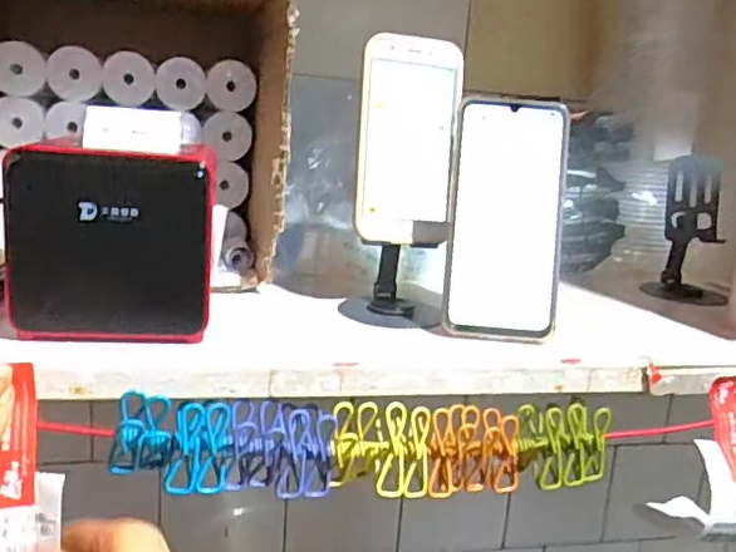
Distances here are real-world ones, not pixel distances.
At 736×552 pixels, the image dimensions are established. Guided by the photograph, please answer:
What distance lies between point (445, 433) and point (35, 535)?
23.7 centimetres

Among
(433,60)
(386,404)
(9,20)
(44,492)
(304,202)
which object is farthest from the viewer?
(304,202)

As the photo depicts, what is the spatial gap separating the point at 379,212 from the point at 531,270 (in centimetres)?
11.8

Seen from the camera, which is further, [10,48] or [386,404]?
[10,48]

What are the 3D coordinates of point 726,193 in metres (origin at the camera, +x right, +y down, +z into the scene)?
(0.383, -0.088, 0.750)

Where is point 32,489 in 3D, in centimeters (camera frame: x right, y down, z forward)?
(-18.0, 11.5, 37.5)

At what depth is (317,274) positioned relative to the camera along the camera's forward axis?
0.650 m

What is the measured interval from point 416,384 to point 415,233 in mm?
137

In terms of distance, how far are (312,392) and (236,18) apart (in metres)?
0.374

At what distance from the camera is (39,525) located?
374mm

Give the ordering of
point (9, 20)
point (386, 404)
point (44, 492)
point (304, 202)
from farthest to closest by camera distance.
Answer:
point (304, 202) > point (9, 20) > point (386, 404) > point (44, 492)

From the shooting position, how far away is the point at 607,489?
1.004m

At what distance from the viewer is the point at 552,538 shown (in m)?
1.008

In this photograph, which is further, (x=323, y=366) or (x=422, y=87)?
(x=422, y=87)

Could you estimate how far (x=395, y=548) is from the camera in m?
0.952

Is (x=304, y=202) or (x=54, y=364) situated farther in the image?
(x=304, y=202)

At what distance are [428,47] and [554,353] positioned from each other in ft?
0.794

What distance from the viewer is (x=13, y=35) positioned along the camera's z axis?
0.585m

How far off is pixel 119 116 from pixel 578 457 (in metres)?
0.365

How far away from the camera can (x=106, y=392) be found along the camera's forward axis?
39.2 centimetres

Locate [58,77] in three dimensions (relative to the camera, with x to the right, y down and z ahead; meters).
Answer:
(-0.267, -0.172, 0.605)

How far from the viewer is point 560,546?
39.93 inches

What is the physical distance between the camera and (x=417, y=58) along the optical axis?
523mm
